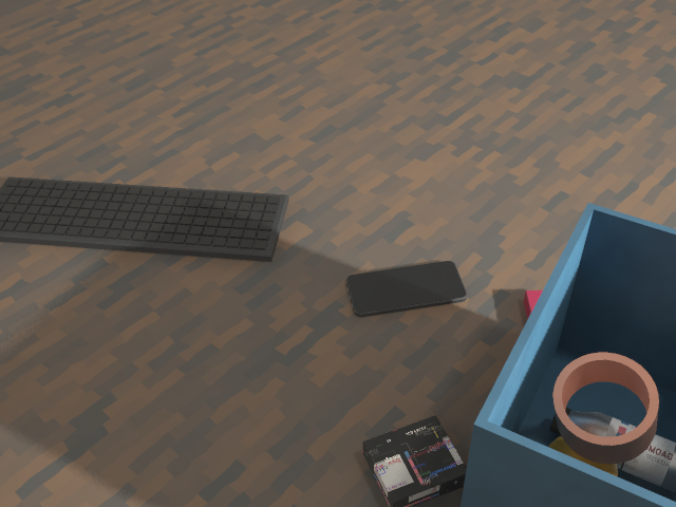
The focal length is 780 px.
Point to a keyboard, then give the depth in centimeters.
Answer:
[142,218], 110.1 centimeters

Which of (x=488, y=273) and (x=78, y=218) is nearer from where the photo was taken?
(x=488, y=273)

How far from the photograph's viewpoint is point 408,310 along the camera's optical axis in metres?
0.982

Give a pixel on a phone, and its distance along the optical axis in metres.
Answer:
(406, 288), 1.000 metres

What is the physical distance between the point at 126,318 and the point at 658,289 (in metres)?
0.628

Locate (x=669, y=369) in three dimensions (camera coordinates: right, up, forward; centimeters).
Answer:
(36.7, -12.8, 86.3)

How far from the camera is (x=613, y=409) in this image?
0.866 metres

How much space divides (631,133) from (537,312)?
0.676 metres

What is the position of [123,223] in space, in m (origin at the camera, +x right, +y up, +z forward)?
(-0.302, 0.042, 1.094)

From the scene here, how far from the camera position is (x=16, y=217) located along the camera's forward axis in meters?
1.111

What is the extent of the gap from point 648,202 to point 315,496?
654 millimetres

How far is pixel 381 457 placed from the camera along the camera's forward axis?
0.804m

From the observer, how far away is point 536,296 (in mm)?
967

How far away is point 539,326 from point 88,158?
0.814 m

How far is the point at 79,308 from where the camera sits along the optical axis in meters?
1.002

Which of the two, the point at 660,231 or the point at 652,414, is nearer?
the point at 652,414

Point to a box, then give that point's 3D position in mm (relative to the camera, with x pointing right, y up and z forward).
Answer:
(414, 463), at (79, -215, 799)

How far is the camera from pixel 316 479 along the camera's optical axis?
2.682 ft

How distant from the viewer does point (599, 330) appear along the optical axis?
879 millimetres

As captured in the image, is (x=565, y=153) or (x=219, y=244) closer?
(x=219, y=244)
